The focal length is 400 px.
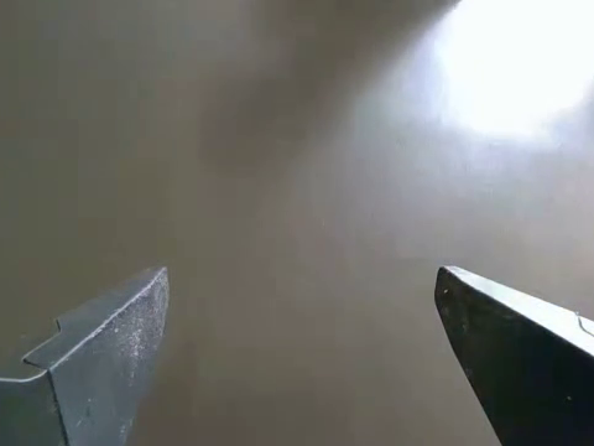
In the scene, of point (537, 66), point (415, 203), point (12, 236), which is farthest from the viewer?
point (537, 66)

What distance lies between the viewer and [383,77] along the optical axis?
275mm

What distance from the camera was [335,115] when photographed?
25.0 centimetres

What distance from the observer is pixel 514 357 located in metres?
0.08

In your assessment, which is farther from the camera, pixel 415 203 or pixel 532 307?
pixel 415 203

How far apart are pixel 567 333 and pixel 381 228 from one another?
0.15 meters

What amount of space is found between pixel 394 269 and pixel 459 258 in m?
0.04

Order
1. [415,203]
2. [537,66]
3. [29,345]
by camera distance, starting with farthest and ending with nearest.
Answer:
1. [537,66]
2. [415,203]
3. [29,345]

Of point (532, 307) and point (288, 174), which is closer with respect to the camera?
point (532, 307)

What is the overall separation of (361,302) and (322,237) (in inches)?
1.52

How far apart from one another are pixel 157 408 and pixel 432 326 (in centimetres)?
13.3

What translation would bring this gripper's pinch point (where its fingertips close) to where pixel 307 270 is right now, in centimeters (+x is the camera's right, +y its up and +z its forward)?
(0.0, -0.5, 9.1)

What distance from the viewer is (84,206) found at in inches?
7.43

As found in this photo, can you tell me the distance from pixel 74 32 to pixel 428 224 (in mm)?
237

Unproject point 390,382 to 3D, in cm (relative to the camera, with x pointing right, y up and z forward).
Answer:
(4.3, -7.3, 18.6)

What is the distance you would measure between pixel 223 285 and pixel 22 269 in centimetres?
8.8

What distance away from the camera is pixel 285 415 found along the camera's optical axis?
0.17 meters

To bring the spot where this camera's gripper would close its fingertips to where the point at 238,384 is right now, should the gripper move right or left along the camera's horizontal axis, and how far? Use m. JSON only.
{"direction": "left", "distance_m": 0.030}

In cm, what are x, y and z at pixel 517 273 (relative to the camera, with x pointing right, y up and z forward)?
(12.2, -2.8, 22.8)

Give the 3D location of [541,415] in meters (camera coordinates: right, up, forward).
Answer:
(0.044, -0.035, 0.074)

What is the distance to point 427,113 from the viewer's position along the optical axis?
26.9cm

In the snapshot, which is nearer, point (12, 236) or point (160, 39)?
point (12, 236)

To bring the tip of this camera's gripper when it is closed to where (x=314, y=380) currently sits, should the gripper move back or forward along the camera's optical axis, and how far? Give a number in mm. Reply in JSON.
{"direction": "forward", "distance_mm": 69}

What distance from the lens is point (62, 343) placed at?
0.210ft

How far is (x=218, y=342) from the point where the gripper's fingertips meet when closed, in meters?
0.08

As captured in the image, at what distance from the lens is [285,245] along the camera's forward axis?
0.668 feet

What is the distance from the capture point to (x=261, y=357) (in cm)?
17.8
